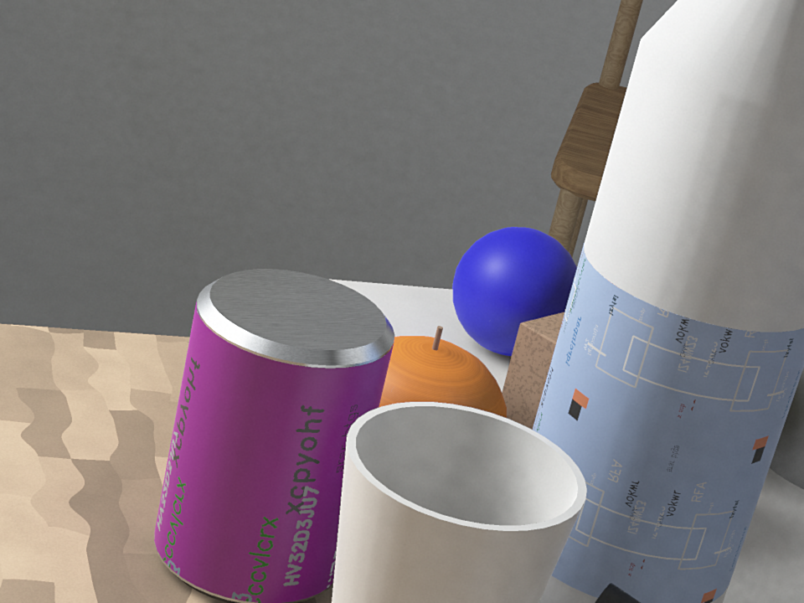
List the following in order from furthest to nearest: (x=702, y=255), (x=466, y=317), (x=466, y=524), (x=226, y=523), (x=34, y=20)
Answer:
(x=34, y=20), (x=466, y=317), (x=226, y=523), (x=702, y=255), (x=466, y=524)

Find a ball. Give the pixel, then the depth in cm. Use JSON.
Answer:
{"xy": [510, 285], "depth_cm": 86.6}

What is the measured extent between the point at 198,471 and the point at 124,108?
8.747ft

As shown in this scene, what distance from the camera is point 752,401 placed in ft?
1.98

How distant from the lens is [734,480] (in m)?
0.62

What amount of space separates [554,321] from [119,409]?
0.20 meters

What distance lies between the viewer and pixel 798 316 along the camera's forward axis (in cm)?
59.6

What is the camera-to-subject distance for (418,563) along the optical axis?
547 mm

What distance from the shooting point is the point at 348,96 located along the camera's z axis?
141.30 inches

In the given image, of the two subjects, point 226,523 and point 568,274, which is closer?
point 226,523

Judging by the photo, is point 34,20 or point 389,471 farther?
point 34,20

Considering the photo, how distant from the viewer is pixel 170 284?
257.3cm

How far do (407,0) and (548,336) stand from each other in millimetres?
3764

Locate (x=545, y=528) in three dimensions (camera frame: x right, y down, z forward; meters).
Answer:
(0.045, 0.071, 0.546)

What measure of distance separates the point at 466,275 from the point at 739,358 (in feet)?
0.98

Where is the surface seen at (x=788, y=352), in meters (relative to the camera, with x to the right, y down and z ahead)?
(0.134, 0.018, 0.602)

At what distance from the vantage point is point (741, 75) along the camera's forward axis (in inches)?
22.02

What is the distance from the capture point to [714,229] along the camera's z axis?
57.5 centimetres
